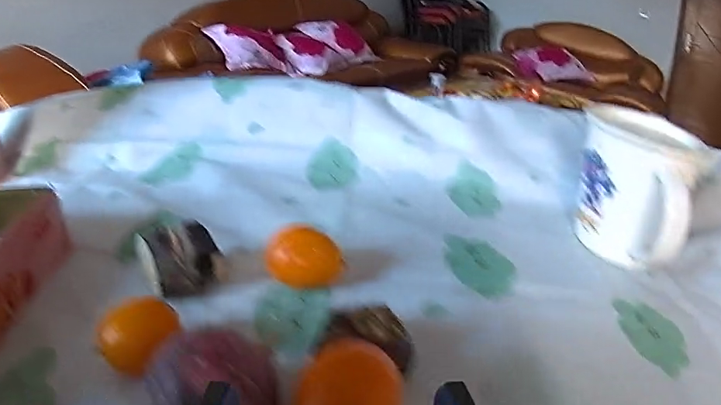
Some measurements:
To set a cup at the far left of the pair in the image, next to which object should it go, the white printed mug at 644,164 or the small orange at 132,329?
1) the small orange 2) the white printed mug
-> 1
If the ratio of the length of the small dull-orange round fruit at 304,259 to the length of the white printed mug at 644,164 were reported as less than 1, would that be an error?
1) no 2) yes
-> 1
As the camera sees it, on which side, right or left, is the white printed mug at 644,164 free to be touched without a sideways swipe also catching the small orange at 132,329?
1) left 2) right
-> 2
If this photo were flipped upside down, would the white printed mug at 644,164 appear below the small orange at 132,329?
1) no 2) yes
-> 2
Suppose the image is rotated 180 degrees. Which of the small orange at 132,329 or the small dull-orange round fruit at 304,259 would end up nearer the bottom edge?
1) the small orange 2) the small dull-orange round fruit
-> 2
